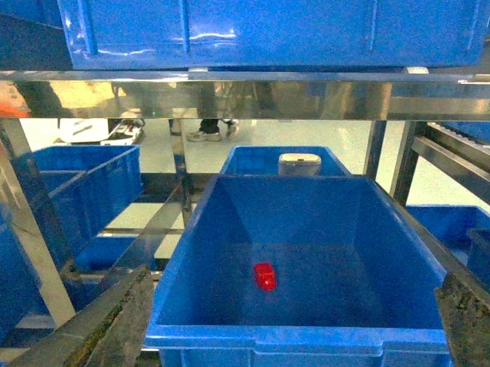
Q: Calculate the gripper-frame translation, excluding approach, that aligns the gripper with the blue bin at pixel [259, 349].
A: Left 1.4 cm; down 21.0 cm
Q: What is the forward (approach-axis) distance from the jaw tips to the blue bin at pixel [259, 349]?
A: About 13.1 cm
